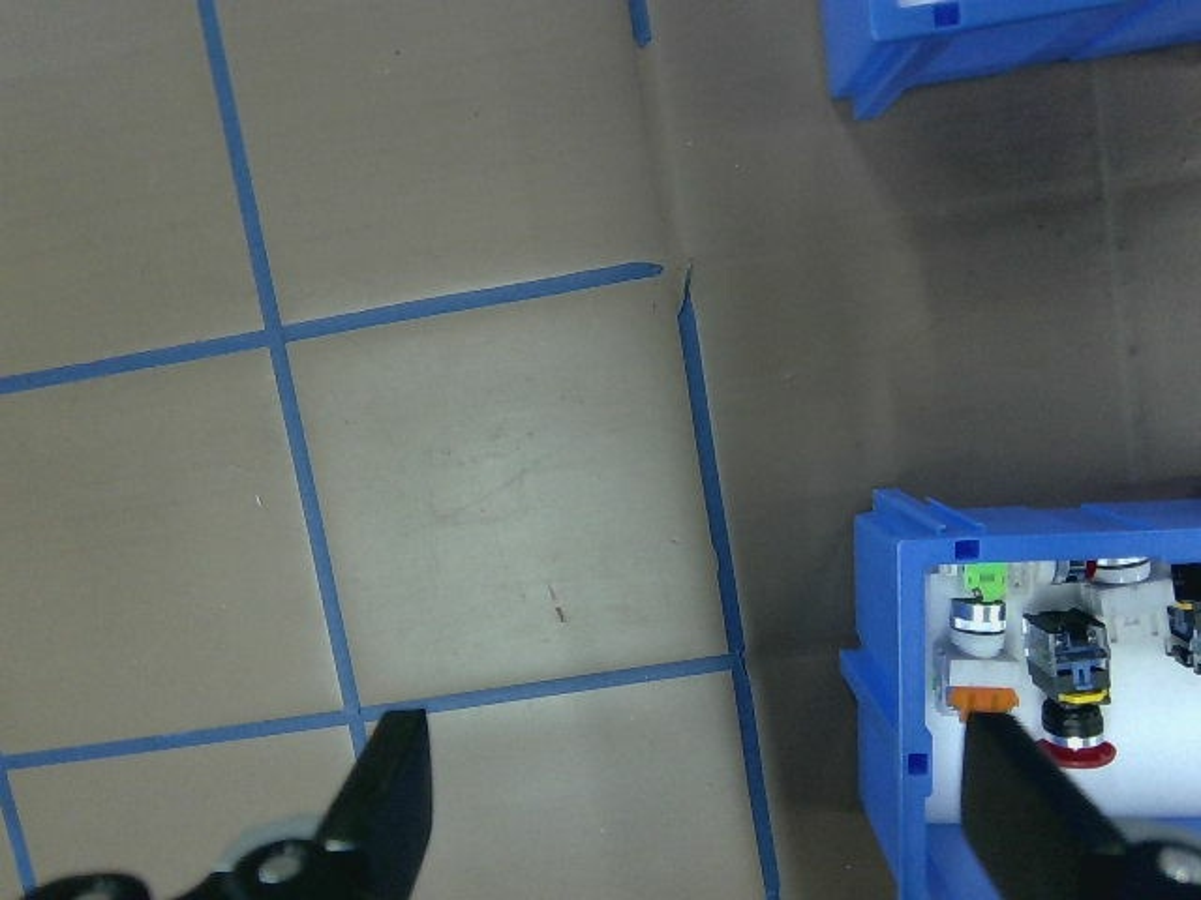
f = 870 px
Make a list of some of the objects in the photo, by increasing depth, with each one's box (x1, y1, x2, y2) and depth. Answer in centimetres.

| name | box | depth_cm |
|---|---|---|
| blue plastic bin | [843, 489, 1201, 900] | 37.2 |
| green plastic part | [965, 562, 1008, 602] | 44.8 |

